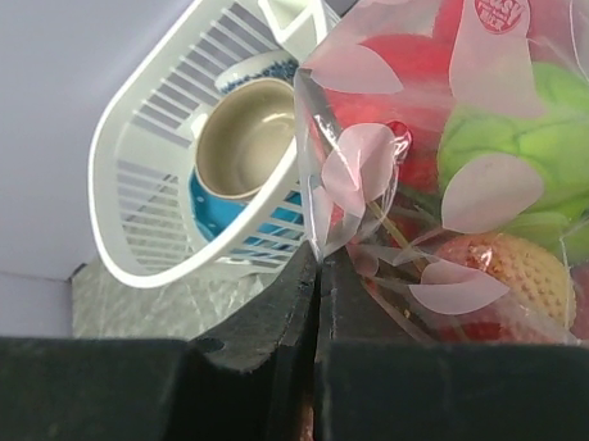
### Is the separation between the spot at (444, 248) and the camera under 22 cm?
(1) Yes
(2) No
1

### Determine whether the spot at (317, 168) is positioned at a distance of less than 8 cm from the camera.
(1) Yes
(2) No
2

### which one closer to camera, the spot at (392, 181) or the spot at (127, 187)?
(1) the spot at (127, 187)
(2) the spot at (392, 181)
2

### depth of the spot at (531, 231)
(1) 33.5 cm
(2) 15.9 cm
2

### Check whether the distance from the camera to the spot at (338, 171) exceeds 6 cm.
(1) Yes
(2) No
1

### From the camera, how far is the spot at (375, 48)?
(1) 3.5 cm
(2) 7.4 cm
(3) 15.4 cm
3

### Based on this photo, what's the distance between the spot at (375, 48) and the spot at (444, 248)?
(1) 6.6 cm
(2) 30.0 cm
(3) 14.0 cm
1

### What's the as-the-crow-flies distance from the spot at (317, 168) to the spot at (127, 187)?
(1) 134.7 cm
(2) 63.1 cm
2

